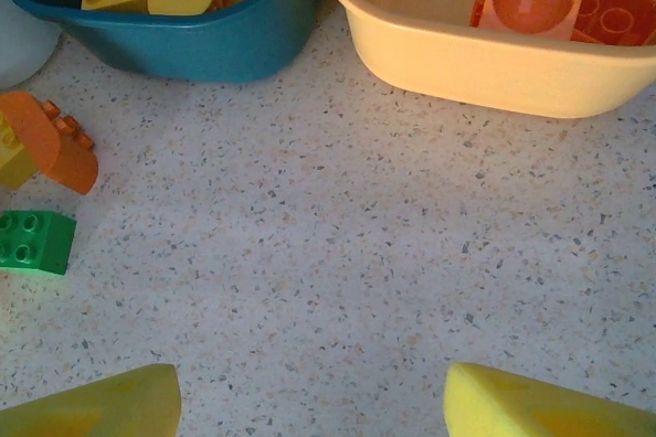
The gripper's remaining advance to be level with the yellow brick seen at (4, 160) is 16.2 cm.
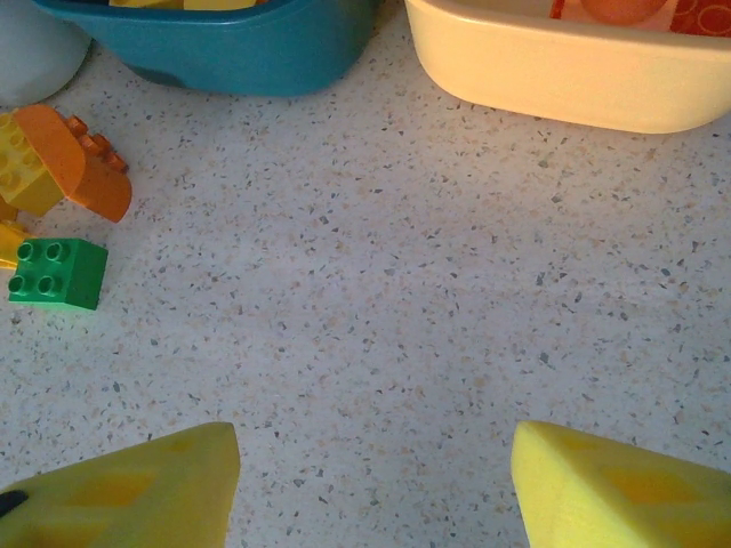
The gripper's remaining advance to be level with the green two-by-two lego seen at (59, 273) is 11.7 cm.
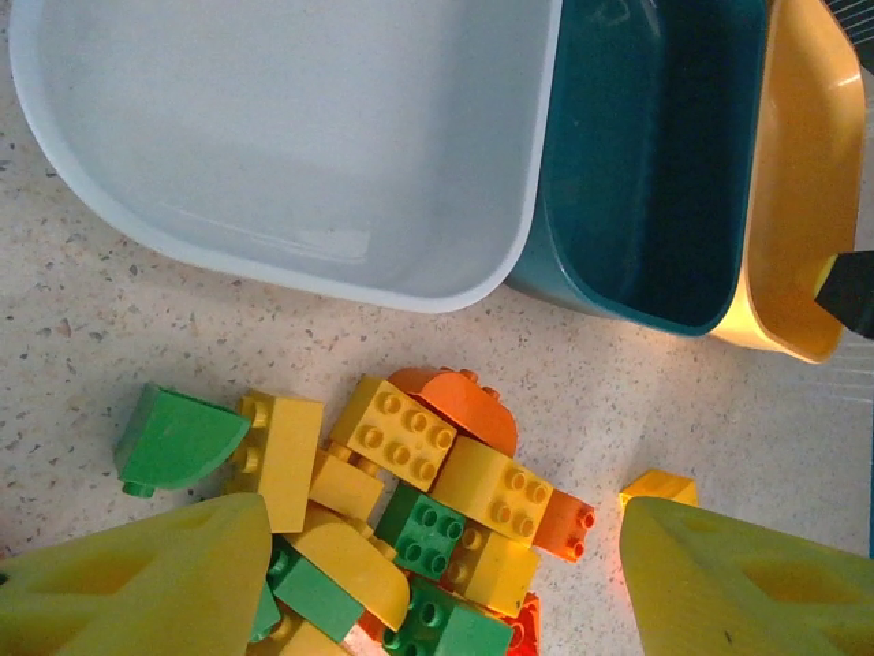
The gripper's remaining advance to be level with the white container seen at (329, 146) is 17.1 cm.
